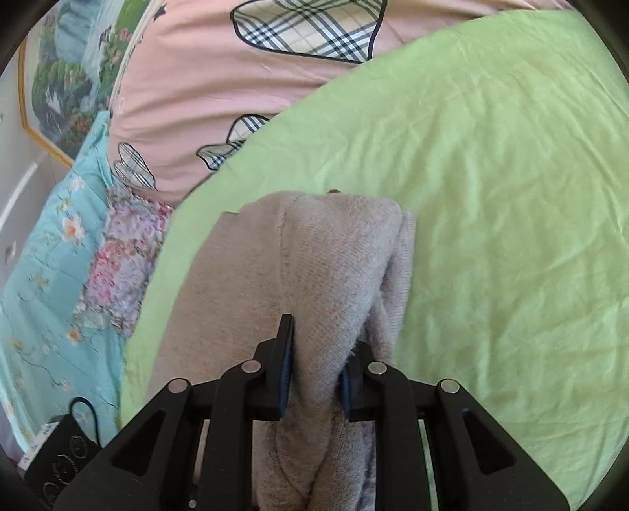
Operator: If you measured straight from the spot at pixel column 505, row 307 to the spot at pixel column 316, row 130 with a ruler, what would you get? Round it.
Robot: Roughly 0.28 metres
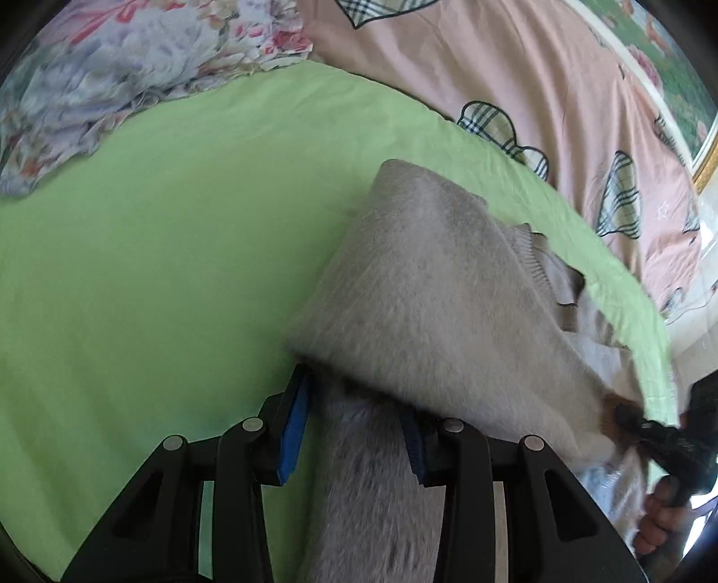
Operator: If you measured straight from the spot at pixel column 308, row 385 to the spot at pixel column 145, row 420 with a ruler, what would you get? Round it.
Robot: Roughly 0.07 metres
